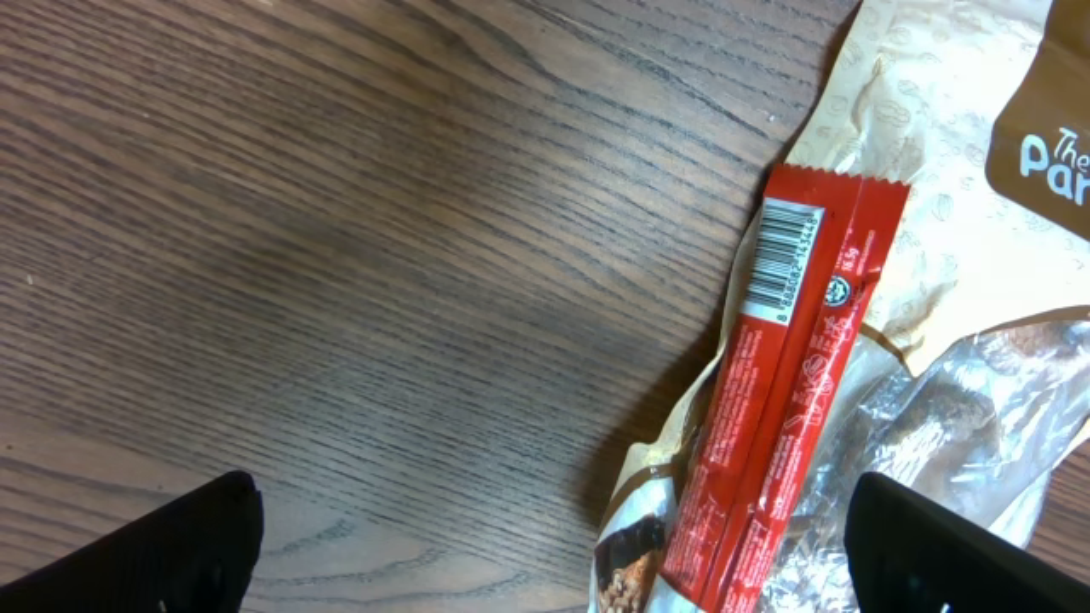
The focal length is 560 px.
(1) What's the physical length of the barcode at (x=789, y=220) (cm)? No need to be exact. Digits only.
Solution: 3
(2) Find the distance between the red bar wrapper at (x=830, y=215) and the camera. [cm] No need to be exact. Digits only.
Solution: 14
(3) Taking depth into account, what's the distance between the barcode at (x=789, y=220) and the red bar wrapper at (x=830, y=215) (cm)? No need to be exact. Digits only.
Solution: 1
